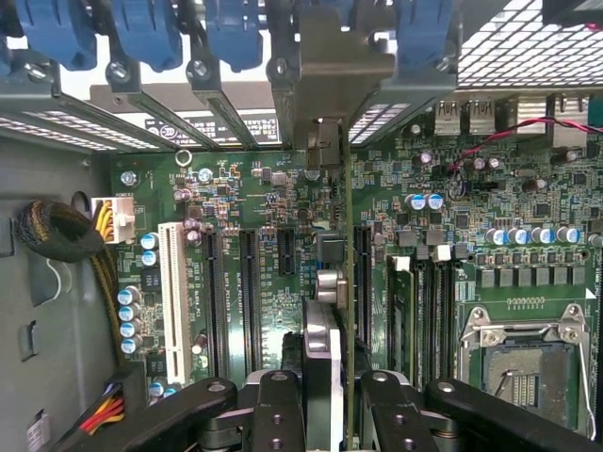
Prompt: Looking at this photo, what's the depth of the spot at pixel (291, 270) in centimeters? Leave out the unit.
Response: 20.4

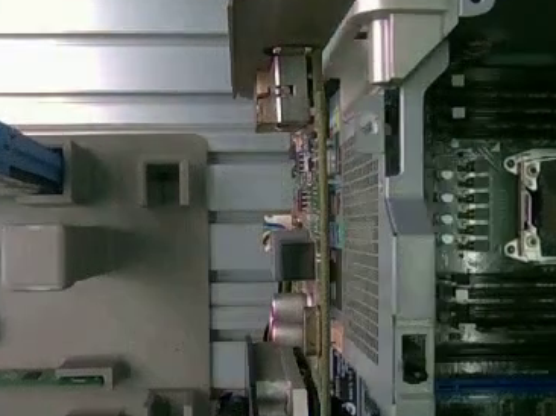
Prompt: Looking at this photo, what's the depth of the spot at pixel (442, 46) in centimeters? Leave out the unit.
Response: 25.9

